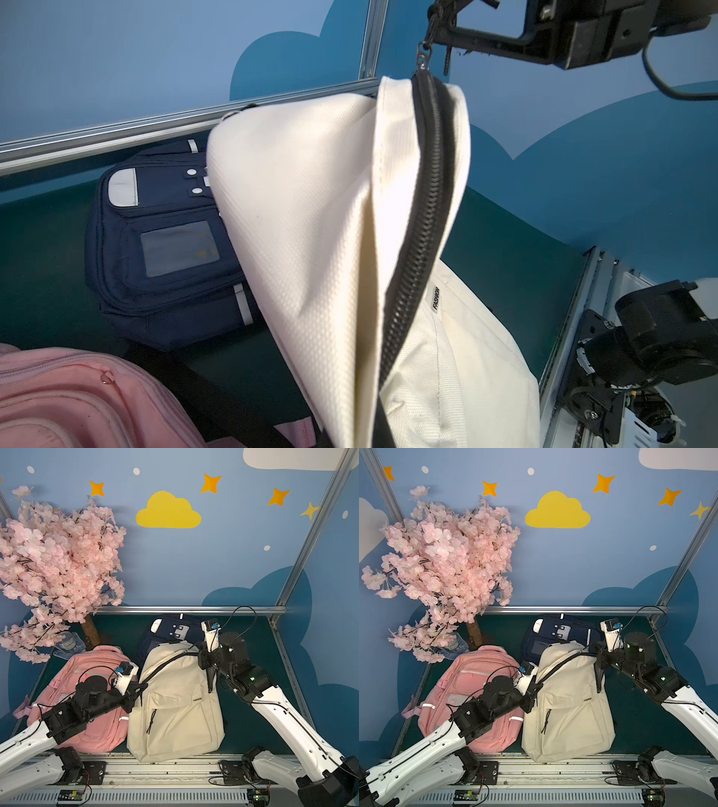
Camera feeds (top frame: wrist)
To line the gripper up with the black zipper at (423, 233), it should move 2.3 centimetres right and 5.0 centimetres up.
